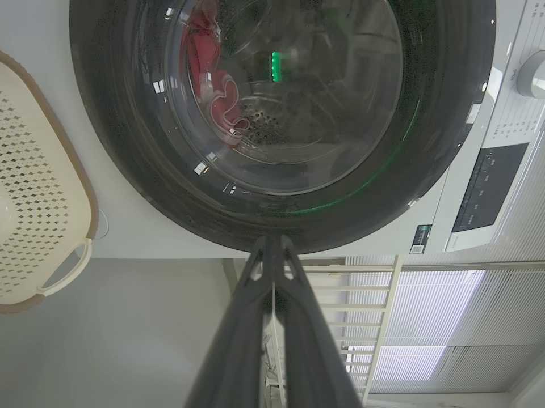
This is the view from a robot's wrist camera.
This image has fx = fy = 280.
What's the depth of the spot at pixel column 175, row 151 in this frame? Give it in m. around 0.374 m
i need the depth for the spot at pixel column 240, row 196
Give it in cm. around 40.7 cm
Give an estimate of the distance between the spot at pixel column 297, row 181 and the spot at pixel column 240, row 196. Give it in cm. around 8.8 cm
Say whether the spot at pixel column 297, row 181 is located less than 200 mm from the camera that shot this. nope
